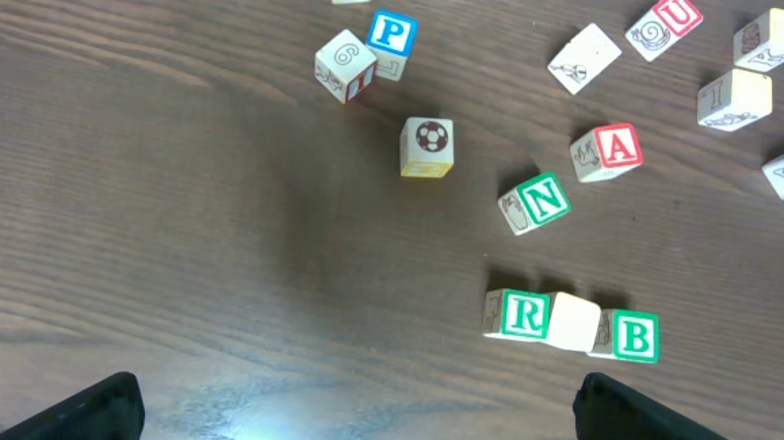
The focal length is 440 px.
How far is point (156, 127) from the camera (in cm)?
30.0
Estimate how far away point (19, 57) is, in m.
0.301
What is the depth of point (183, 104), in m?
0.304
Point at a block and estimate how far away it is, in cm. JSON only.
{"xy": [591, 52], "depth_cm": 30.5}
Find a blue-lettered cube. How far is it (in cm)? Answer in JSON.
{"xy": [393, 27], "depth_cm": 29.4}
